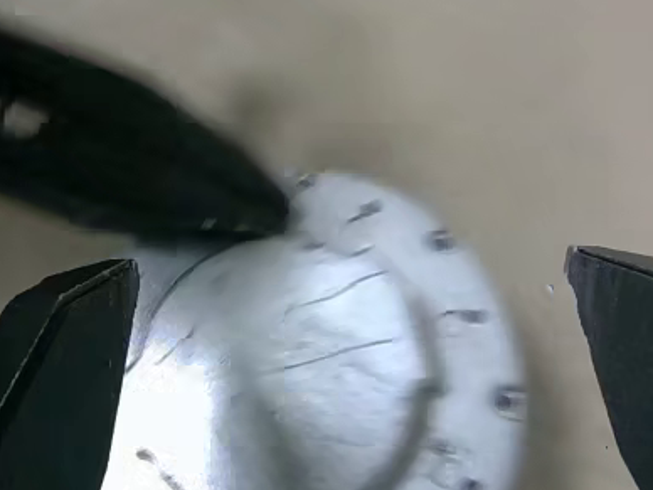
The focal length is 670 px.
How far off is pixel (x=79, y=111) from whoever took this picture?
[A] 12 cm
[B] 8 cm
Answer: A
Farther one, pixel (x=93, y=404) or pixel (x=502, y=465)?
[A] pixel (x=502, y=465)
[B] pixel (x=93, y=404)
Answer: A
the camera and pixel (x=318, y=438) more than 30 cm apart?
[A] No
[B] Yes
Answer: A
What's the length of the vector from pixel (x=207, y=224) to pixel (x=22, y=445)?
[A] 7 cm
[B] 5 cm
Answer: A
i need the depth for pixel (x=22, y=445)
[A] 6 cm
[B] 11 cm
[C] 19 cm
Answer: A
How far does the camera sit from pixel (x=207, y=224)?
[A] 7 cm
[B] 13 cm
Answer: B
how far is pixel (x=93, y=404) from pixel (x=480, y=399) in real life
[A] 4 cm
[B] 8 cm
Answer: B
